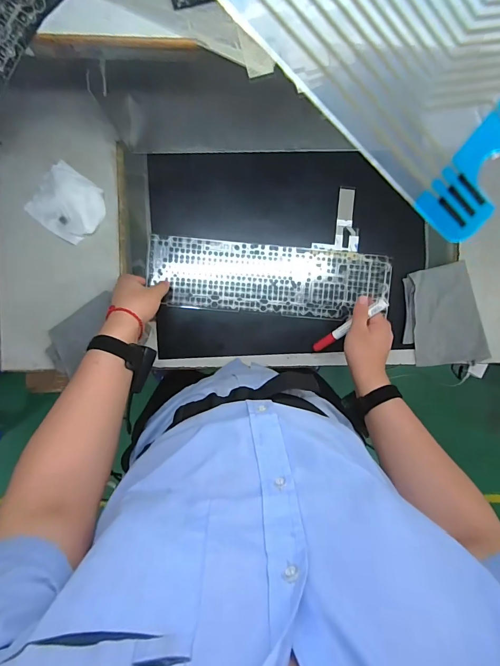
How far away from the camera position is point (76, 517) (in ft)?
1.165

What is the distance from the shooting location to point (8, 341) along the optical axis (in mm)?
609

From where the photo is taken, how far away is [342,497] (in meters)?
0.283

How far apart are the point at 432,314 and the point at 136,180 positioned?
1.894 ft

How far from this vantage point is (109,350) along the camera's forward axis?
0.457 metres

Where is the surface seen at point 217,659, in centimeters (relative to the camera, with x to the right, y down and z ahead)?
(-1.6, 16.2, 17.6)

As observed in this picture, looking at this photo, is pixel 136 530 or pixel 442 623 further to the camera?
pixel 136 530

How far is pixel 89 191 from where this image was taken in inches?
23.40

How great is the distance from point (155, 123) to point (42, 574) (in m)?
0.642

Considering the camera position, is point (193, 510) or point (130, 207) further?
point (130, 207)

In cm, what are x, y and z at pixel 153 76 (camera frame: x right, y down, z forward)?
(-15.8, -42.1, 58.2)

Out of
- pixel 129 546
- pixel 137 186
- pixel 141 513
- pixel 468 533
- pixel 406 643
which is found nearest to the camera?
pixel 406 643

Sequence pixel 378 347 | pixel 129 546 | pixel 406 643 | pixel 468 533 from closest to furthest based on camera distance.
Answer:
pixel 406 643 < pixel 129 546 < pixel 468 533 < pixel 378 347

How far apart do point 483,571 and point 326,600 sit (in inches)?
4.53

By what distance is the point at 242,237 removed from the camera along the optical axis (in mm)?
627

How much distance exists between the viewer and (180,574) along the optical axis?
0.711ft

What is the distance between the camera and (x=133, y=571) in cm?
21.4

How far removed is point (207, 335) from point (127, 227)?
9.18 inches

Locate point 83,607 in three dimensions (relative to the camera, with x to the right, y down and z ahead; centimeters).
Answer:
(-9.2, 15.2, 19.6)

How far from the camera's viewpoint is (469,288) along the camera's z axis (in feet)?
2.147

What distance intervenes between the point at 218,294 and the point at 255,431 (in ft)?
1.091

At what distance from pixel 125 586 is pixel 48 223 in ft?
1.916

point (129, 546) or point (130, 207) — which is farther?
point (130, 207)
